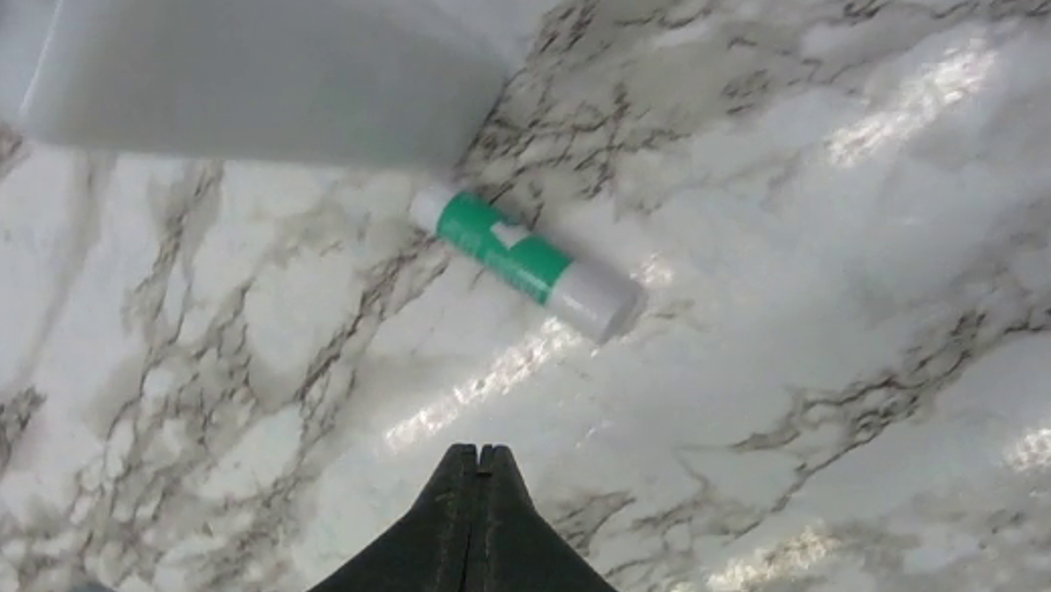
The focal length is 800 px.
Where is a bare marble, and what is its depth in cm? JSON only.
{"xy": [843, 102], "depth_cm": 23.3}
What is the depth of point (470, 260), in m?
0.29
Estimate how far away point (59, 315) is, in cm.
38.7
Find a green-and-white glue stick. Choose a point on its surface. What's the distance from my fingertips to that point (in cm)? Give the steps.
Where the fingertips would meet: pixel (481, 464), depth ≈ 14.9 cm
Green-and-white glue stick: pixel (592, 299), depth ≈ 26.1 cm
Forward = object depth − fingertip depth = 26.1 − 14.9 = 11.2 cm
Right of the fingertips ≈ 3.2 cm
Down from the fingertips ≈ -3.9 cm
Straight-line distance = √(forward² + right² + down²) = √(11.2² + 3.2² + (-3.9)²) = 12.3 cm
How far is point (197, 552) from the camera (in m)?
0.38
